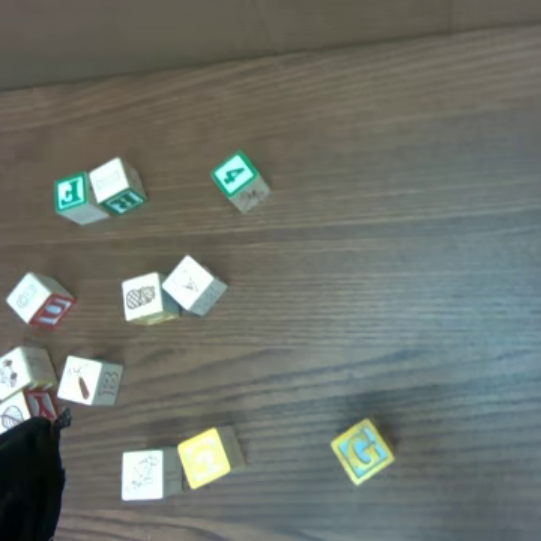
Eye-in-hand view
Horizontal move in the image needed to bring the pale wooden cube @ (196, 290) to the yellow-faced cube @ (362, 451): right.
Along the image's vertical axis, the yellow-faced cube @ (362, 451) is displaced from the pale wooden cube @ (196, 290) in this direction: down.
